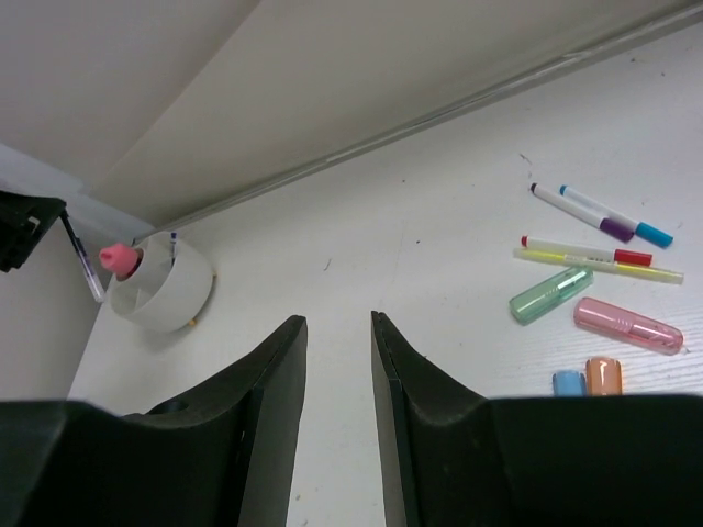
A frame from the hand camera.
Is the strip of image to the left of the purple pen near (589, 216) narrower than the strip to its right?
No.
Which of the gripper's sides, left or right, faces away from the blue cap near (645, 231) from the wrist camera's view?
Left.
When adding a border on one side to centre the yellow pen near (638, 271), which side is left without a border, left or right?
Left.
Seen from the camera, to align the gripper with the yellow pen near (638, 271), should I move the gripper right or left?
Right.
